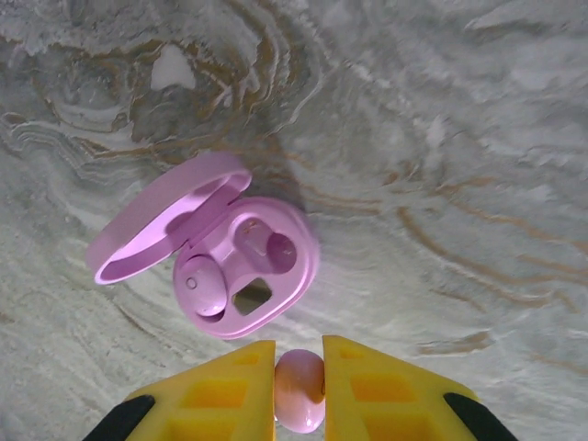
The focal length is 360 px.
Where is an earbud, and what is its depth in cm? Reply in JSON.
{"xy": [198, 282], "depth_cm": 12.4}
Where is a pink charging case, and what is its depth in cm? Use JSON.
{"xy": [248, 243], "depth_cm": 12.3}
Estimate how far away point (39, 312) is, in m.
0.19
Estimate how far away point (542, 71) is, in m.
0.10
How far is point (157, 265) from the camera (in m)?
0.16
